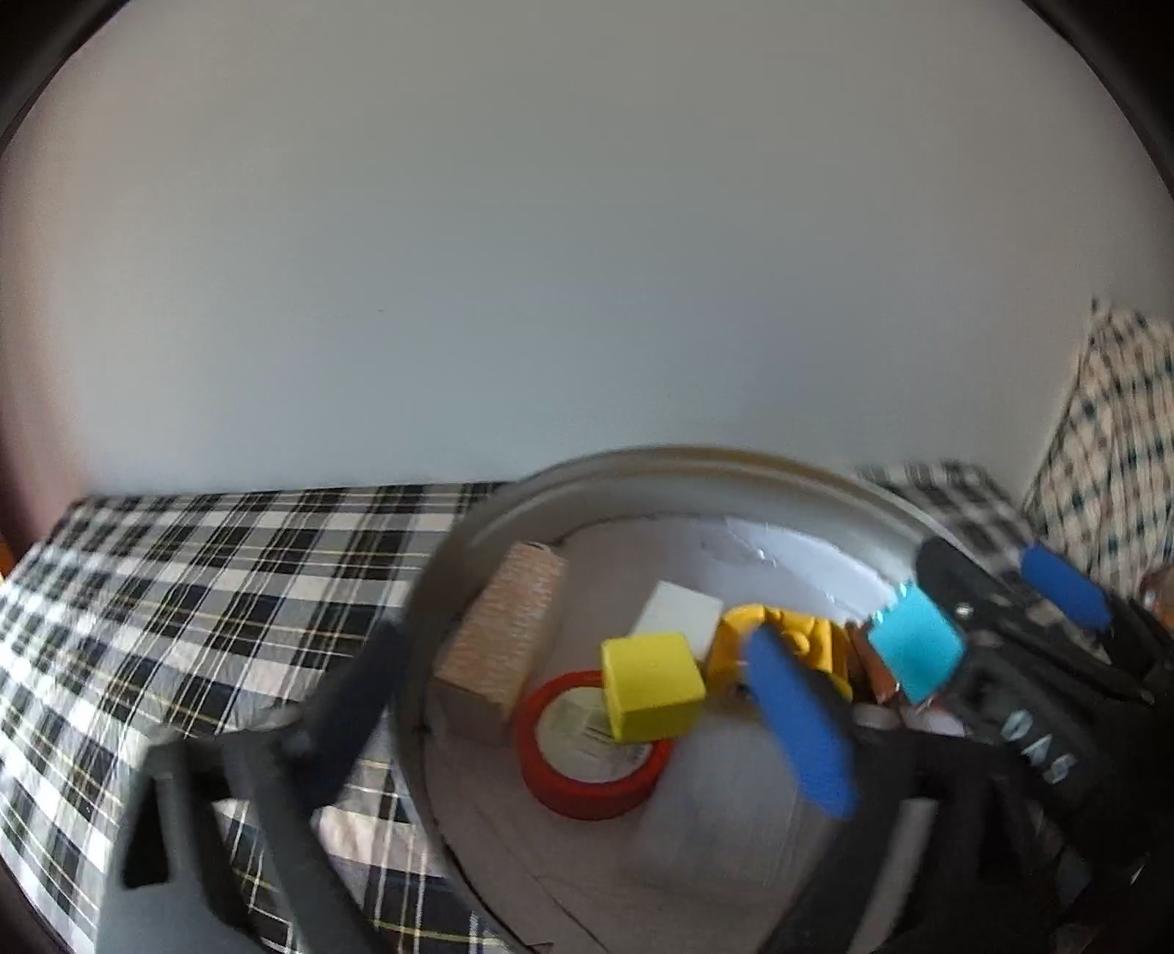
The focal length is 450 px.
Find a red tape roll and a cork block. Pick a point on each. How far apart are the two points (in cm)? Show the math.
Red tape roll: at (585, 776), depth: about 12.6 cm
Cork block: at (499, 643), depth: about 15.3 cm
Offset in the image plane: about 4.9 cm
Depth offset = 15.3 - 12.6 = 2.7 cm
Total distance = sqrt(offset in the image plane^2 + depth offset^2) = sqrt(4.9^2 + 2.7^2) = 5.6 cm
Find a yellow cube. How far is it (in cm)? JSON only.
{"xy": [654, 687], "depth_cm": 12.8}
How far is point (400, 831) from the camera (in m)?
0.13
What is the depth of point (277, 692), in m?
0.17
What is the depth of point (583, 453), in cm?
34.4
